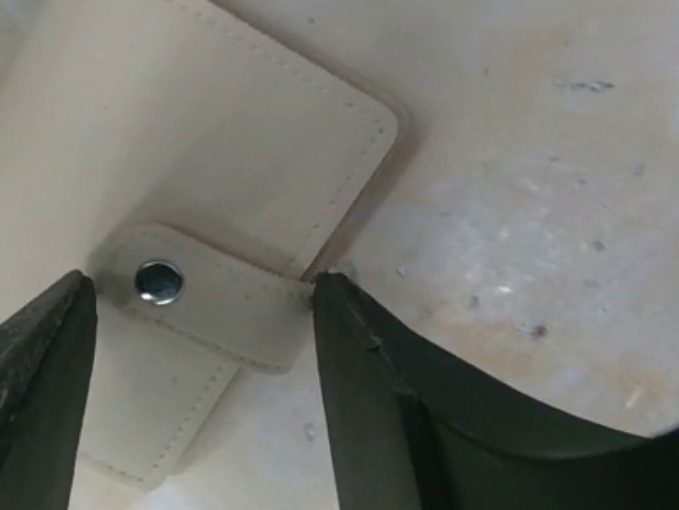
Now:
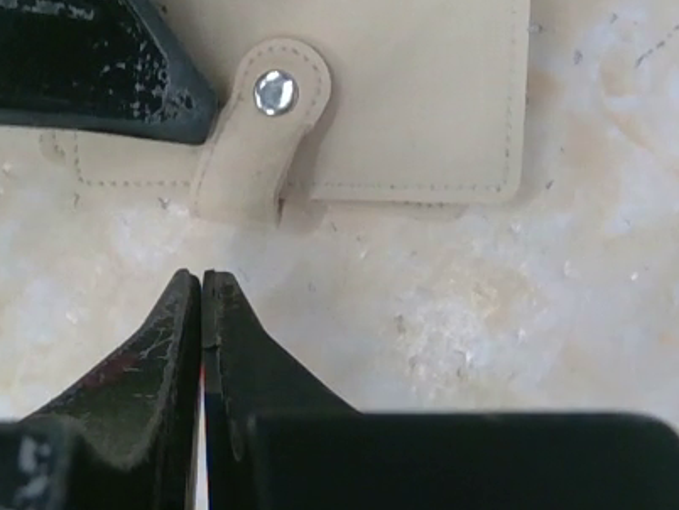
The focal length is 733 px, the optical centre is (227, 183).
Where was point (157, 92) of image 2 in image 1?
moved
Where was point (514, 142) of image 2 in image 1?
moved
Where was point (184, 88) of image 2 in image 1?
moved
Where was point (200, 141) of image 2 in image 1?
moved
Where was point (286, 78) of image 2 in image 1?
moved
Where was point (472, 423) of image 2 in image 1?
on the gripper
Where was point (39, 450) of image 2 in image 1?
on the gripper
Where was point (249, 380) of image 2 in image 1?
on the gripper
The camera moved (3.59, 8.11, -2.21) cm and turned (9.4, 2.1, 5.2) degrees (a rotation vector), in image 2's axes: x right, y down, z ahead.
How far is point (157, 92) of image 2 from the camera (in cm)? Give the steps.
Match in image 1: it moved, so can't triangulate
Depth by eye: about 15.3 cm
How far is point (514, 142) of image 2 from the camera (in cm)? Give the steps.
Match in image 1: it moved, so can't triangulate
Depth by eye: about 16.0 cm
